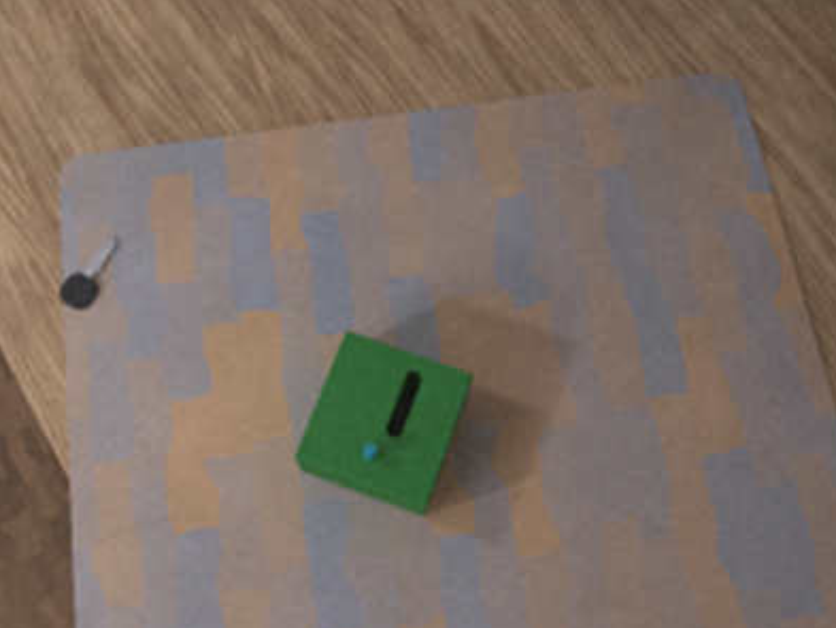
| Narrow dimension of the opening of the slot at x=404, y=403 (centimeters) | 1 cm |
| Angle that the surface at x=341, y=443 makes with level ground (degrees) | 0 deg |
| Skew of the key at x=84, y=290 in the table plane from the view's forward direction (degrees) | 26 deg |
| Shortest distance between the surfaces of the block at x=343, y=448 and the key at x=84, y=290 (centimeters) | 15 cm |
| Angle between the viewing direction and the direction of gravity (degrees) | 20 deg |
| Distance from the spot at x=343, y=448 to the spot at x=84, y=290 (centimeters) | 19 cm |
